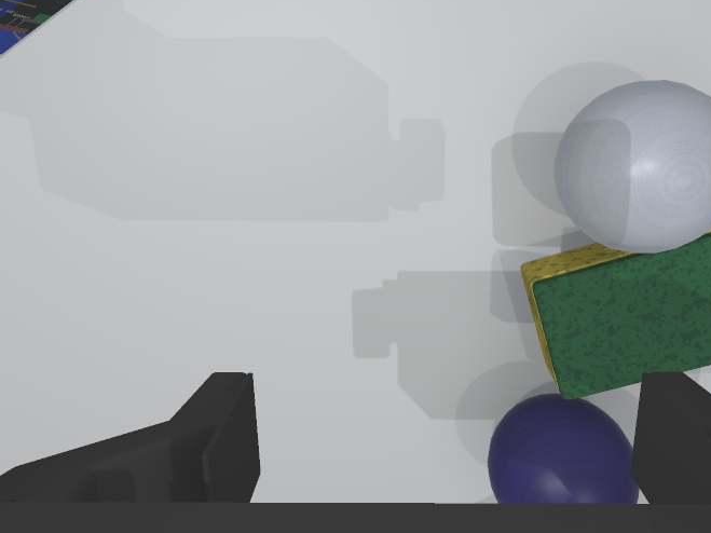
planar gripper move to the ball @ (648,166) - right: 7.4 cm, then up: 4.4 cm
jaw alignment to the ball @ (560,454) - right: 5.8 cm, then down: 7.6 cm
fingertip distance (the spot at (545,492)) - 13.4 cm
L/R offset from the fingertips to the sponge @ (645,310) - right: 9.6 cm
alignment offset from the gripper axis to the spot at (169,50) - left: 11.2 cm, then up: 8.9 cm
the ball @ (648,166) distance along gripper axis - 8.1 cm
